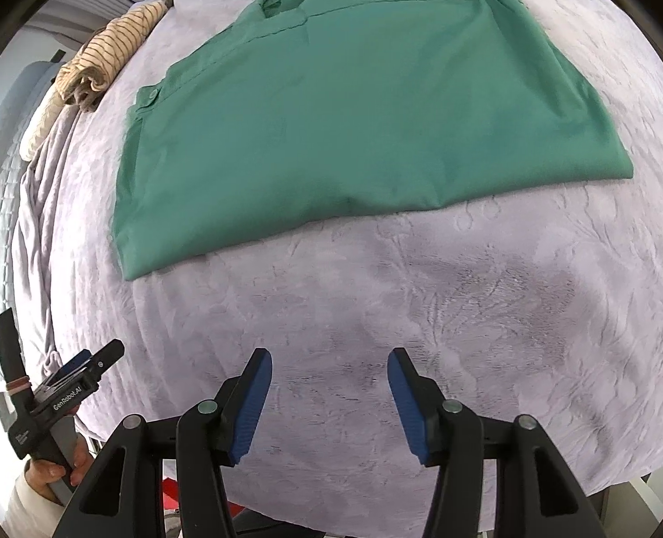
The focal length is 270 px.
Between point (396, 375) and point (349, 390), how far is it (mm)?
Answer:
Just about 77 mm.
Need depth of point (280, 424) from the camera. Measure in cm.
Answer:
It's 18.2 cm away.
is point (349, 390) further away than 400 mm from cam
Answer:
nope
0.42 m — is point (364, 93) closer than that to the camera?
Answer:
yep
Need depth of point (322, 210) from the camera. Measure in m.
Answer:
About 0.181 m from the camera.
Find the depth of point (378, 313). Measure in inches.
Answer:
The depth is 6.5 in.
